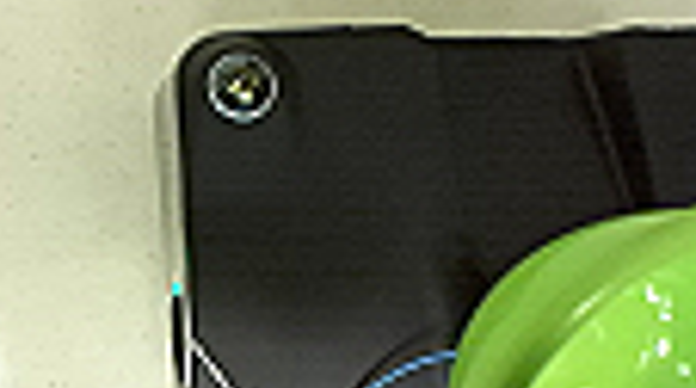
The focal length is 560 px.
[request] Which is nearest the camera out of the point at 3,9 and the point at 662,169?
[reply] the point at 662,169
[request] Which is nearest the camera out of the point at 662,255 and the point at 329,46?
[reply] the point at 662,255
[request] Which is nearest the camera out of the point at 212,230 and the point at 545,354?
[reply] the point at 545,354
[request] How far into the scene is the point at 255,317, counting from the camera?
[reply] 41.1 centimetres
[request] What distance is there between the point at 662,169 and the point at 3,9?
[reply] 77.7 centimetres
